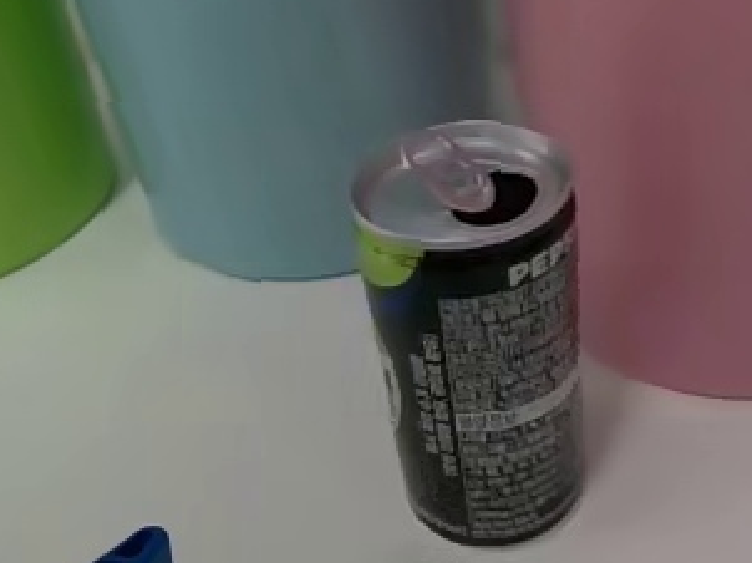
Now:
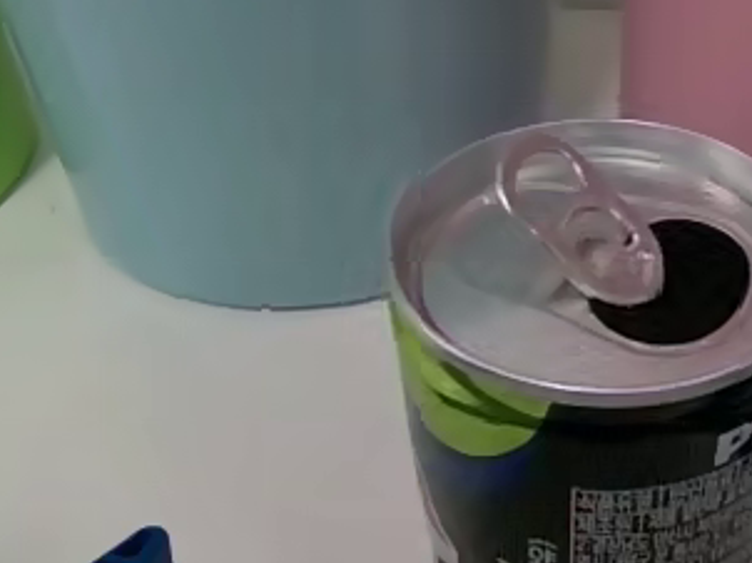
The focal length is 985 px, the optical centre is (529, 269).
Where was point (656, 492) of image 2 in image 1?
[481, 299]
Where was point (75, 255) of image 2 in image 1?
[149, 249]
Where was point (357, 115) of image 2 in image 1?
[346, 138]
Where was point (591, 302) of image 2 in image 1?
[452, 211]
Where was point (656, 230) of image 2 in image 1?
[491, 176]
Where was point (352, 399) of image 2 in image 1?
[346, 333]
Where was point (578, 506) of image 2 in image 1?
[443, 310]
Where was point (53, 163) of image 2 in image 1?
[134, 185]
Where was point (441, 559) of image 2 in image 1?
[386, 369]
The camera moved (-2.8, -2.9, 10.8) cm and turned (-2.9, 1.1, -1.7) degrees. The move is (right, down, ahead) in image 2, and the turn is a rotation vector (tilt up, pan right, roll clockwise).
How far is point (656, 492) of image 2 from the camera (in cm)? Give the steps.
In image 1: (481, 299)
Lens distortion: small
With the camera's turn undone = (481, 299) rotated by (2.9, -1.1, 1.7) degrees = (462, 247)
Shift in y = 247 - 492 = -245 px
Pixels from centre = 247 - 269 = -22 px
Depth = (focal length * move down - pixels from centre * move ahead) / shift = (985 * (-2.9) - (-22) * 10.8) / (-245) = (-2856.5 - (-237.6)) / (-245) = -2618.9 / (-245) = 10.7 cm
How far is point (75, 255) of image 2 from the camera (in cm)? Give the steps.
In image 1: (149, 249)
Lens distortion: small
With the camera's turn undone = (149, 249) rotated by (2.9, -1.1, 1.7) degrees = (128, 187)
Shift in y = 187 - 255 = -68 px
Pixels from centre = 187 - 269 = -82 px
Depth = (focal length * move down - pixels from centre * move ahead) / shift = (985 * (-2.9) - (-82) * 10.8) / (-68) = (-2856.5 - (-885.6)) / (-68) = -1970.9 / (-68) = 29.0 cm
